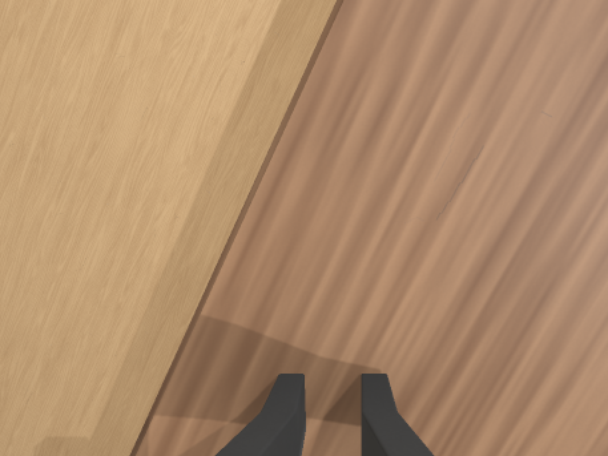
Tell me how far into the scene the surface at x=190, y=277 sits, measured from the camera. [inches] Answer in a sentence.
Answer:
The estimated depth of the surface at x=190, y=277 from the camera is 45.0 inches.
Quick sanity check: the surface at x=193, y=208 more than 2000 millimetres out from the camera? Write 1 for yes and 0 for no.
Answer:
0
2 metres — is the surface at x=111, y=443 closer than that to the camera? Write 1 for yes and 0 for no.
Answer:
1
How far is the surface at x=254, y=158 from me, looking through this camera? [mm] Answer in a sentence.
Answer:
The surface at x=254, y=158 is at a depth of 1070 millimetres.
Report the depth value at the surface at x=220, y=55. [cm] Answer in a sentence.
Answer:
The distance between the lens and the surface at x=220, y=55 is 102.1 centimetres.
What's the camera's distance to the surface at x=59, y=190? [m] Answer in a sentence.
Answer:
The surface at x=59, y=190 has a depth from the camera of 1.109 metres.
